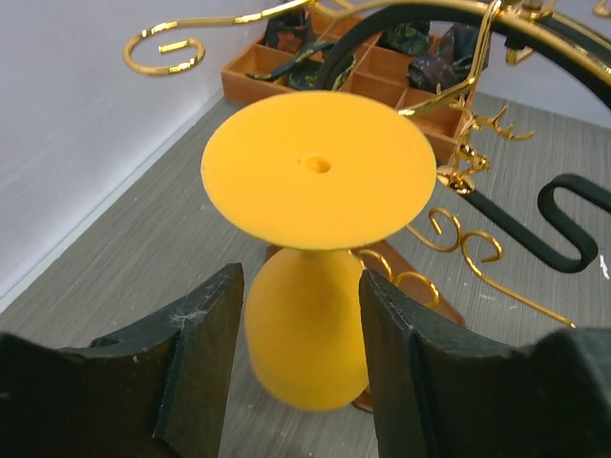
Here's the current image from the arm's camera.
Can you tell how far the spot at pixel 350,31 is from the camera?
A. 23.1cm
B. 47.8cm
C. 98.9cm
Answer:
A
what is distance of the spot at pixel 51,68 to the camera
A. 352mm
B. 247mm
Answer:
A
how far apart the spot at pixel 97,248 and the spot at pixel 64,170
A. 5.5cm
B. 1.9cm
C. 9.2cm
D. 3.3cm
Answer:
C
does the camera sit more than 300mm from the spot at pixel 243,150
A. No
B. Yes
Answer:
A
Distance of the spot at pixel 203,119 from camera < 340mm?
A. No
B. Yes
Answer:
A
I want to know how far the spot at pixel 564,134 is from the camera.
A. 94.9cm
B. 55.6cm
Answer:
B
